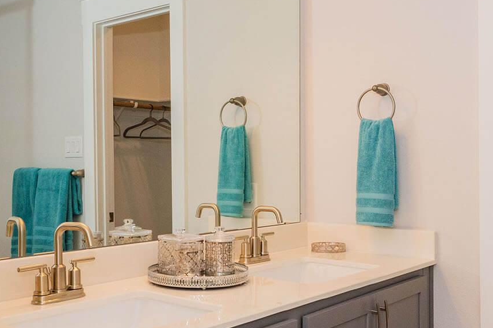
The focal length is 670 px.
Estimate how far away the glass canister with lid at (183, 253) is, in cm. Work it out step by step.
Edge pixels: (157, 253), (202, 253)
Real size ≈ 12.9 cm
Size in the image = 202 - 157 = 45 px
Depth = focal length × real size / size in the image = 670 × 12.9 / 45 = 192.1 cm
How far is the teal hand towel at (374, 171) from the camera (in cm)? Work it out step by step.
Edge pixels: (377, 119), (376, 225)
Real size ≈ 39.0 cm
Size in the image = √((377 - 376)² + (225 - 119)²) = 106 px
Depth = focal length × real size / size in the image = 670 × 39.0 / 106 = 246.5 cm
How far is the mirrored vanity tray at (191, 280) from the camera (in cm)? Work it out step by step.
Edge pixels: (148, 277), (248, 275)
Real size ≈ 28.2 cm
Size in the image = √((248 - 148)² + (277 - 275)²) = 100 px
Depth = focal length × real size / size in the image = 670 × 28.2 / 100 = 188.9 cm
